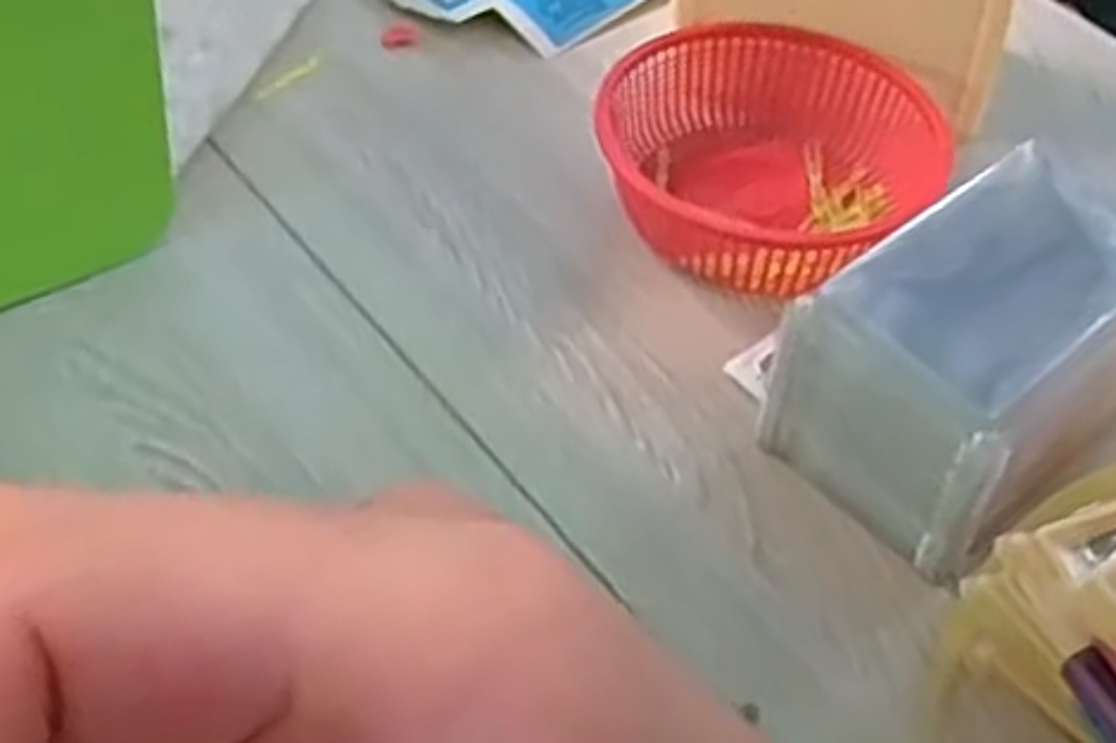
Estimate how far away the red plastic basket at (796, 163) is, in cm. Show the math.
Edges: (599, 151), (955, 151)
Actual size ≈ 13.9 cm
Size in pixels = 955 - 599 = 356 px
Focal length ≈ 1440 px
Distance from the camera = focal length * actual size / size in pixels = 1440 * 13.9 / 356 = 56.2 cm
